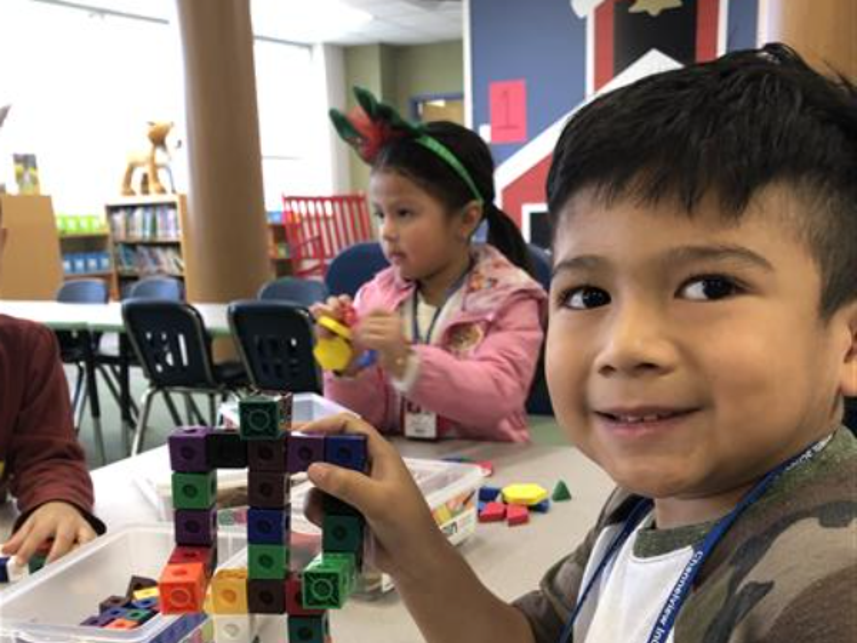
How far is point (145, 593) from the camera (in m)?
0.712
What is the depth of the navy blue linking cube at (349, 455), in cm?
52.6
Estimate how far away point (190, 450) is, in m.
0.506
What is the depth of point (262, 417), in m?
0.504
